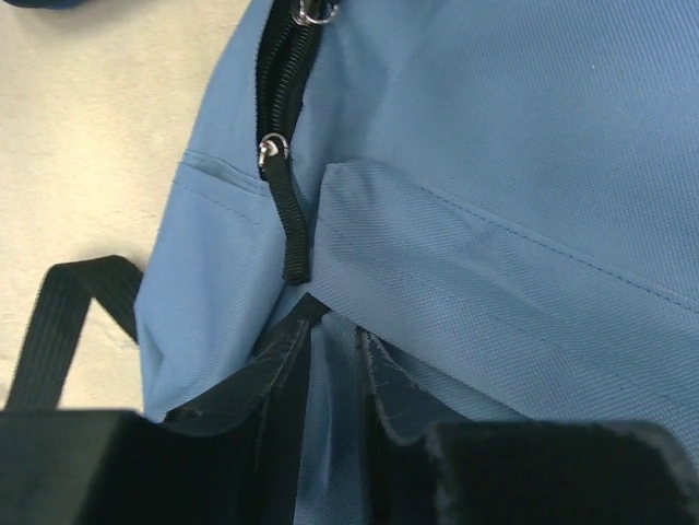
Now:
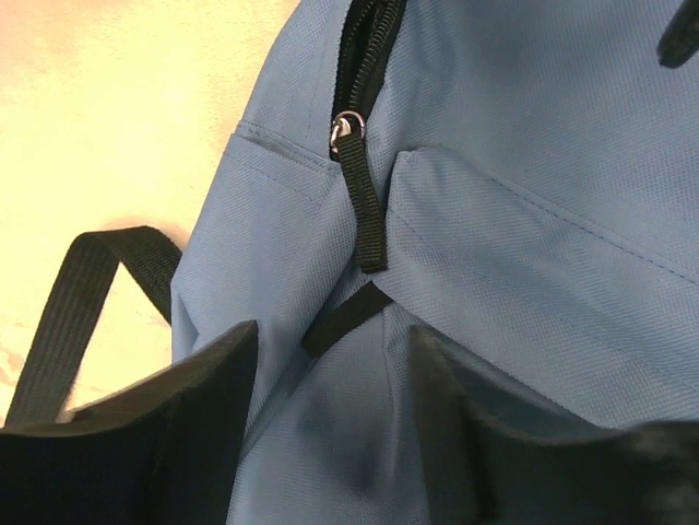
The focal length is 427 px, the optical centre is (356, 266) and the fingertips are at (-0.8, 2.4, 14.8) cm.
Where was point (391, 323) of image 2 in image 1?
[329, 329]
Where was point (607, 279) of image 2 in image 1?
[534, 275]
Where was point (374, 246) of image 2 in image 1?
[298, 260]
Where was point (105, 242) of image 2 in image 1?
[76, 272]
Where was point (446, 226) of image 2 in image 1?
[375, 232]
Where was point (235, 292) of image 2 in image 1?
[191, 312]
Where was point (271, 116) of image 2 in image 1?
[213, 143]
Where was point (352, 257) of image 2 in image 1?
[283, 271]
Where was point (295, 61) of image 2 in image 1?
[231, 91]
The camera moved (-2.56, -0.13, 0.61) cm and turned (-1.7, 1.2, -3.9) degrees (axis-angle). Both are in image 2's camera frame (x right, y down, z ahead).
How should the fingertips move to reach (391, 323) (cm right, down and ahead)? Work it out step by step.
Same point in image 1: (329, 329)
Lens distortion: small
With the camera's turn undone = (329, 329) rotated by (1.7, -1.2, 3.9) degrees = (316, 314)
Parallax in x = 316 − 391 = -75 px
Pixels from centre = 316 − 356 = -40 px
Depth = (focal length × move right − pixels from centre × move ahead) ÷ parallax = (427 × (-2.56) − (-40) × 0.61) ÷ (-75) = (-1093.12 − (-24.4)) ÷ (-75) = -1068.72 ÷ (-75) = 14.2 cm
Right of the camera = (x − centre x) × depth ÷ focal length = (391 − 356) × 14.2 ÷ 427 = 1.2 cm
Down from the camera = (y − centre y) × depth ÷ focal length = (323 − 266) × 14.2 ÷ 427 = 1.9 cm
Offset = (right, down, depth) − fingertips = (1.2, 1.9, 14.2) − (-0.8, 2.4, 14.8) = (2.0, -0.5, -0.6) cm
Is that point where the fingertips would close? yes
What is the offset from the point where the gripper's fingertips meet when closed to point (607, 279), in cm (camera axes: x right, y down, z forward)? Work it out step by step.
Same point in image 1: (534, 275)
Lens distortion: small
With the camera's turn undone = (534, 275) rotated by (1.7, -1.2, 3.9) degrees = (523, 274)
Parallax in x = 523 − 607 = -84 px
Pixels from centre = 523 − 356 = 167 px
Depth = (focal length × move right − pixels from centre × move ahead) ÷ parallax = (427 × (-2.56) − 167 × 0.61) ÷ (-84) = (-1093.12 − 101.87) ÷ (-84) = -1194.99 ÷ (-84) = 14.2 cm
Right of the camera = (x − centre x) × depth ÷ focal length = (607 − 356) × 14.2 ÷ 427 = 8.3 cm
Down from the camera = (y − centre y) × depth ÷ focal length = (279 − 266) × 14.2 ÷ 427 = 0.4 cm
Offset = (right, down, depth) − fingertips = (8.3, 0.4, 14.2) − (-0.8, 2.4, 14.8) = (9.1, -2.0, -0.6) cm
Is that point where the fingertips would close? no
